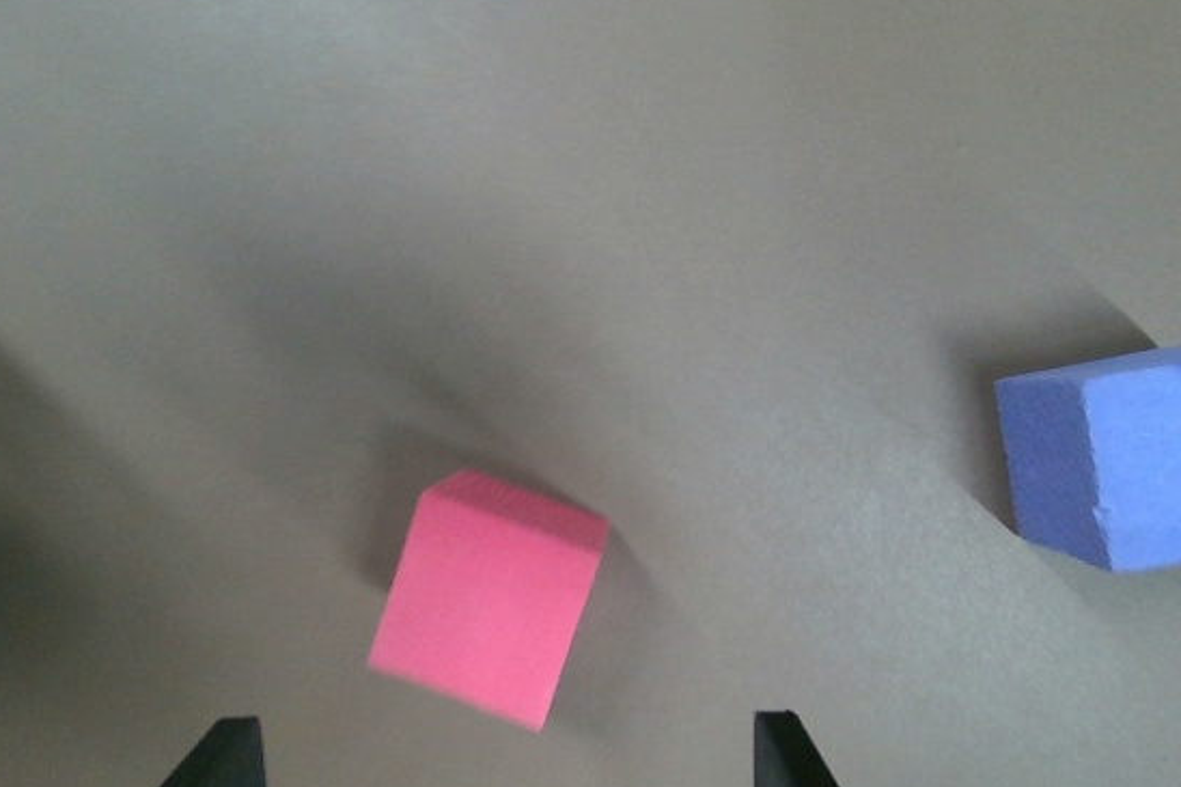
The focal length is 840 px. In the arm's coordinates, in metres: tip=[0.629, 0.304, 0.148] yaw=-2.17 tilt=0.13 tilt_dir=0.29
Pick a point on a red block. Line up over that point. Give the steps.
Red block: pixel (490, 598)
Spot straight below the gripper: (557, 602)
Gap right in the image ≈ -0.021 m
Gap up in the image ≈ 0.000 m
Image right, in the arm's axes = (cos(yaw), sin(yaw)) = (cos(-2.17), sin(-2.17)) = (-0.564, -0.826)
Image up, in the arm's axes = (-sin(yaw), cos(yaw)) = (0.826, -0.564)
Move = gap right * image right + gap up * image up = -0.021 * (-0.564, -0.826) + 0.000 * (0.826, -0.564) = (0.012, 0.017) m
Goal = tip + move = (0.629, 0.304) + (0.012, 0.017) = (0.641, 0.321) m
Length of the move = sqrt(0.012^2 + 0.017^2) = 0.021 m
Lined up already (within 0.02 m)? 0.021 >= 0.02, so no
